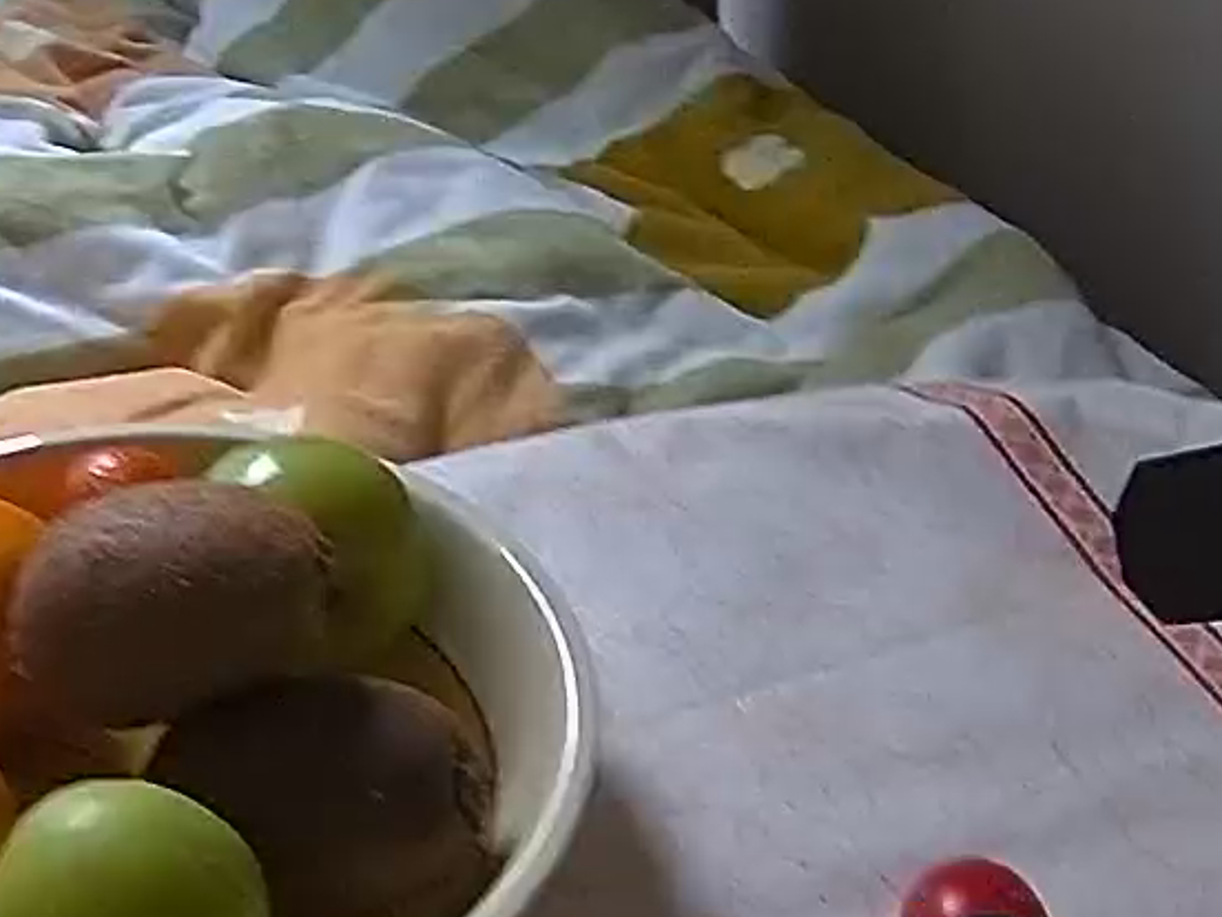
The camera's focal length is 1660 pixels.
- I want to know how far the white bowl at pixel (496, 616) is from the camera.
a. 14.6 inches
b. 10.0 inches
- a
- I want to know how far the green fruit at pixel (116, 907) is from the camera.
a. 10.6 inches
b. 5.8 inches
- a
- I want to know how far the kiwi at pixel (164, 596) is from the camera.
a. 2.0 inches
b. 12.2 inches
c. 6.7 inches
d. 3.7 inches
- b
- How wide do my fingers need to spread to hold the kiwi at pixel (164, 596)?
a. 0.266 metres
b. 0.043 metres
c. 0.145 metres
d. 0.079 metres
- b
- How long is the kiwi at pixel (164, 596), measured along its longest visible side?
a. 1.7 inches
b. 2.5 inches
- b
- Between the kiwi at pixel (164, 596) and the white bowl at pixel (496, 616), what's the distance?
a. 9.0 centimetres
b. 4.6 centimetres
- a
